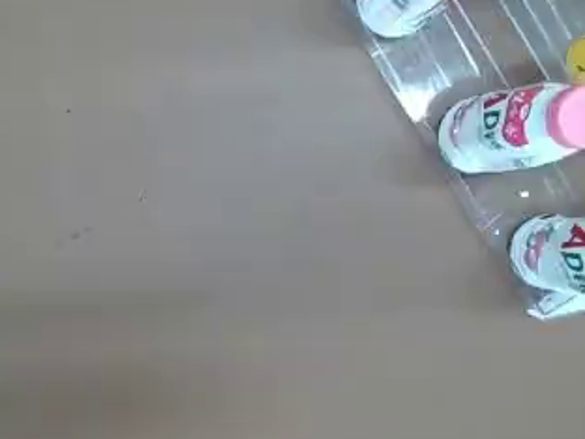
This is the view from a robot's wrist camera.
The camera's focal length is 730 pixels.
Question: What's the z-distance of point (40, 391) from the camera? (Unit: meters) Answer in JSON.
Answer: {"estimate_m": 0.648}

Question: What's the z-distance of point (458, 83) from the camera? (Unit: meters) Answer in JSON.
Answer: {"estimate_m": 0.680}

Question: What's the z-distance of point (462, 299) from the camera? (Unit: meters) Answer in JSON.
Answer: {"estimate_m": 0.695}

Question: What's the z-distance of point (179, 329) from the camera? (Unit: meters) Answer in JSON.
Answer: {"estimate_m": 0.663}

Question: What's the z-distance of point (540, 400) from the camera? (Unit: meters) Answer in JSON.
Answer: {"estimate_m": 0.710}

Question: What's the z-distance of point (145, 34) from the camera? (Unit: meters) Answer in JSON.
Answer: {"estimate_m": 0.645}

